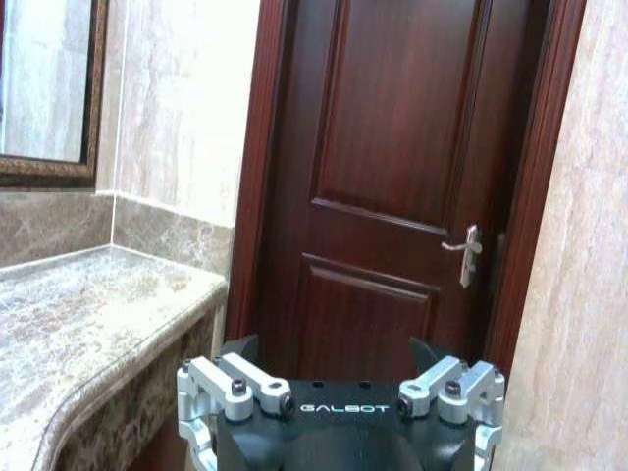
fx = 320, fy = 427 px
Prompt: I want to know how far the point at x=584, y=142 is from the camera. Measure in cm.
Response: 81.9cm

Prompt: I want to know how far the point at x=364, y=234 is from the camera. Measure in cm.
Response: 97.0cm

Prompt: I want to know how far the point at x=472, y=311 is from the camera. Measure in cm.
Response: 94.5cm

